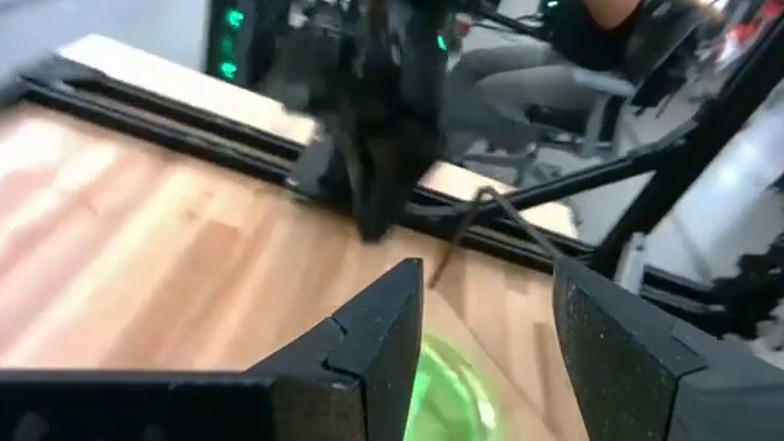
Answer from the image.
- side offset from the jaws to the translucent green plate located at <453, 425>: Left 0.4 inches.
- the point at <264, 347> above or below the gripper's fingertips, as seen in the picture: Below.
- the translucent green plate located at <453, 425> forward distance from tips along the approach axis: 7.9 inches.
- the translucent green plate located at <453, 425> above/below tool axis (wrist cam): Down 9.8 inches.
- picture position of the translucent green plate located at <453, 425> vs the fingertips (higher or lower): Lower.
